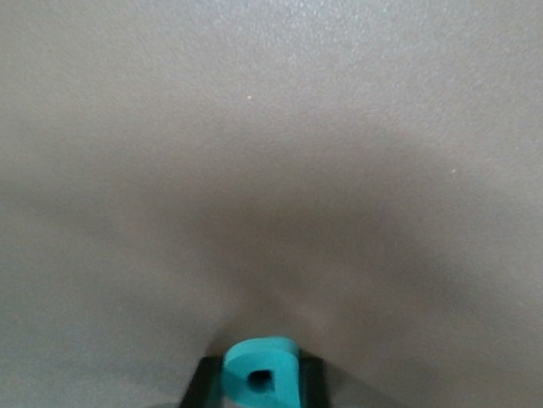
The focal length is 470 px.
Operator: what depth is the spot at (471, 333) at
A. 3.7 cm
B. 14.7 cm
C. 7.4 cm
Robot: B
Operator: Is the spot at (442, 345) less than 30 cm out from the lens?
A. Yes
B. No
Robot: A
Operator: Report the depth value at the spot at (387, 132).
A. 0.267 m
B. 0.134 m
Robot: B
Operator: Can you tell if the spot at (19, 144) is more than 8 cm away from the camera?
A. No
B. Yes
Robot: B
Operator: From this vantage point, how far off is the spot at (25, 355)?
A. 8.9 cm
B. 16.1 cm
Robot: B
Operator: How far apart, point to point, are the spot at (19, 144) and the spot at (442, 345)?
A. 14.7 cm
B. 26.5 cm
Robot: A
